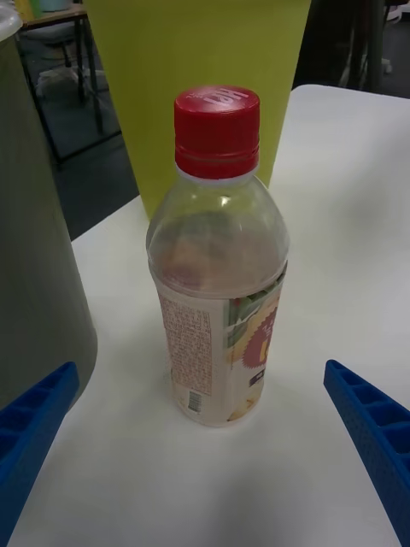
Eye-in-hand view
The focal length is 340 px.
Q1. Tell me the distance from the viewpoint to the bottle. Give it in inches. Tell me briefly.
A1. In camera coordinates, the bottle has a depth of 5.5 in.

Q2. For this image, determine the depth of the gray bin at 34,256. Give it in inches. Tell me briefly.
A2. Measured from the camera, the gray bin at 34,256 is 6.7 in away.

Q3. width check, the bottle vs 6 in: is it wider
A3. no

